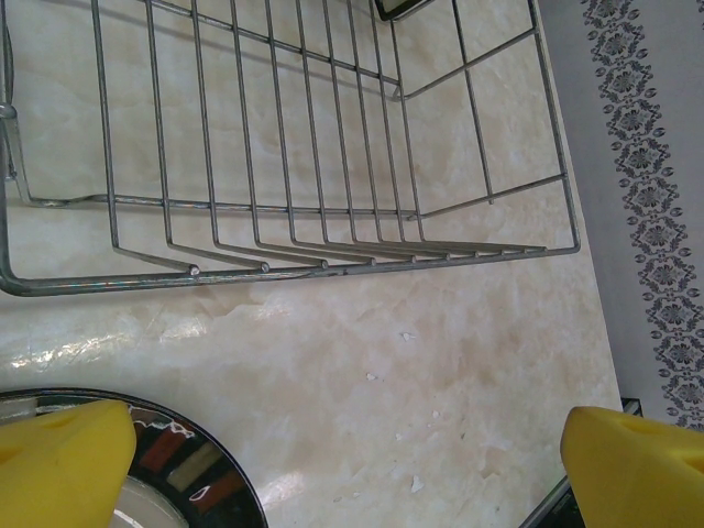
What horizontal direction, left or right, takes the plate at (184, 481) to the dish rack at (348, 253) in this picture?
right
To get to the plate at (184, 481), which way along the depth axis does the dish rack at (348, 253) move, closer to the camera or farther from it?
closer
The dish rack at (348, 253) won't move. To reach it, does the plate at (184, 481) go up or down in the image?
up
